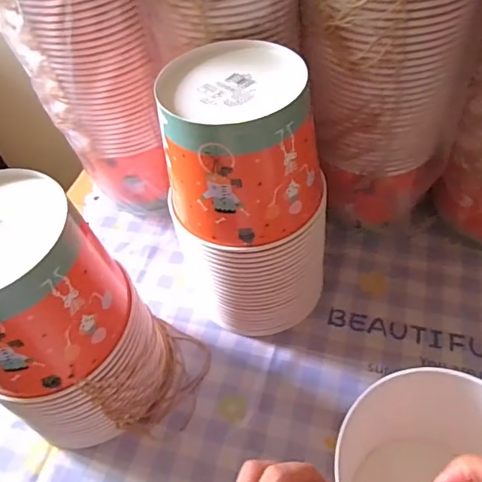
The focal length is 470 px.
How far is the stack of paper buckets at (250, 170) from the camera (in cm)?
50.3
